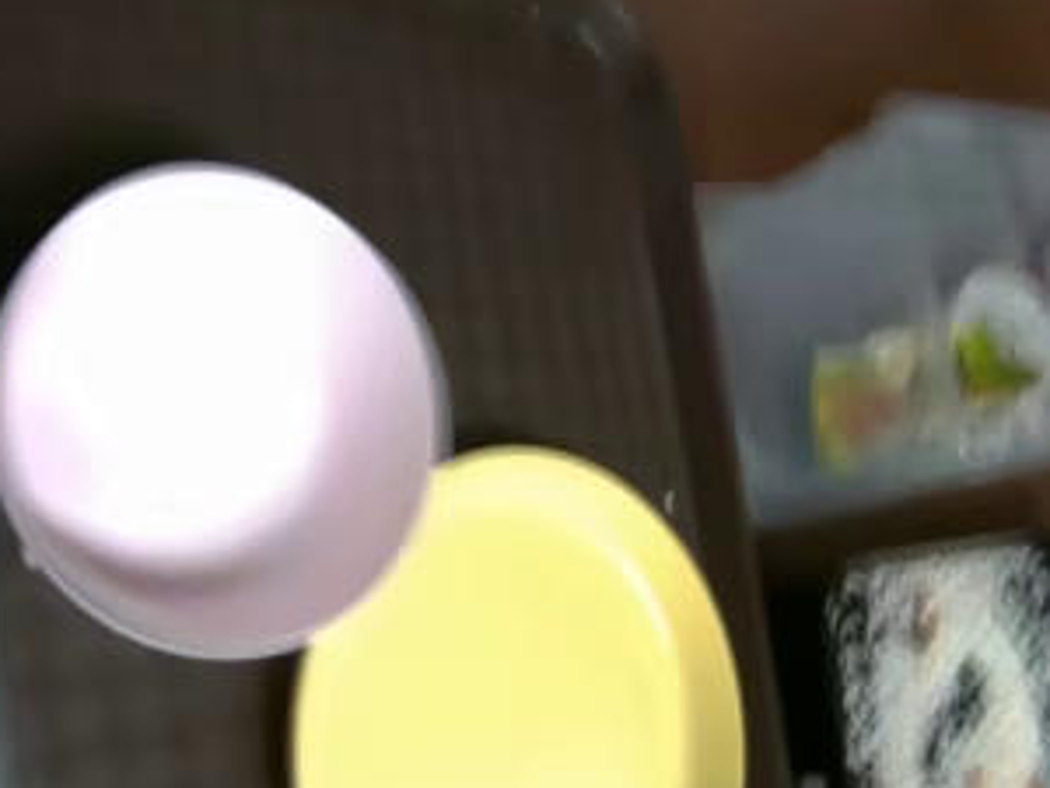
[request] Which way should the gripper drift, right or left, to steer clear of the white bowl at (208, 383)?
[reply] Right.
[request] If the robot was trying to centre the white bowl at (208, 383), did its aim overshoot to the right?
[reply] Yes.
